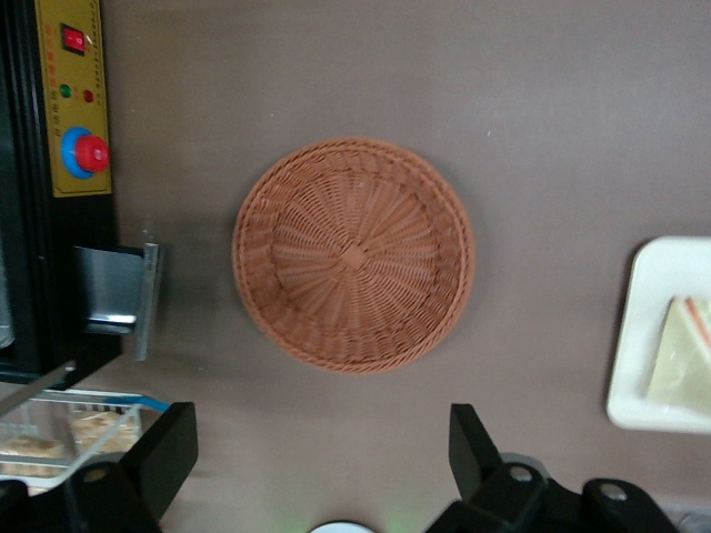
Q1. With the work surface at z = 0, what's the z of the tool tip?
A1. About 41.4 centimetres

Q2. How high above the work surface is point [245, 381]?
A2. About 0.0 centimetres

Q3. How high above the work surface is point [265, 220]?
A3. About 3.0 centimetres

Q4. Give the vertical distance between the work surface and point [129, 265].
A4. About 7.7 centimetres

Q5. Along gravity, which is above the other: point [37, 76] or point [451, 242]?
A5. Point [37, 76]

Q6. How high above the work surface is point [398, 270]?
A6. About 1.7 centimetres

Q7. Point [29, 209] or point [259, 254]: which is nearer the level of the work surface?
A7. Point [259, 254]

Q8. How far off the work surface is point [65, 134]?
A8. About 9.8 centimetres

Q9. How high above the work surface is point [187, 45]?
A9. About 0.0 centimetres

